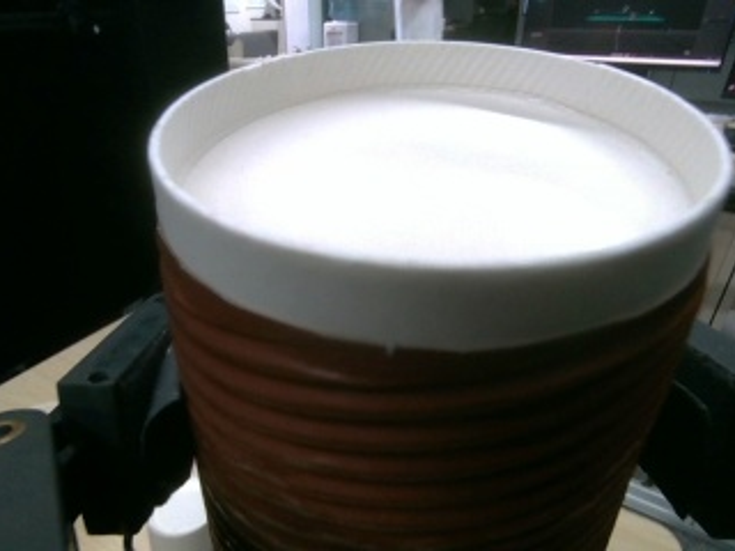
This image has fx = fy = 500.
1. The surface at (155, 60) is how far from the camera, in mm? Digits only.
1110
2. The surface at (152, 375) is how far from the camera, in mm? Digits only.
72
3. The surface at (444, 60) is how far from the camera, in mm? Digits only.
95
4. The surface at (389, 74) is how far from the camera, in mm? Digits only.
95
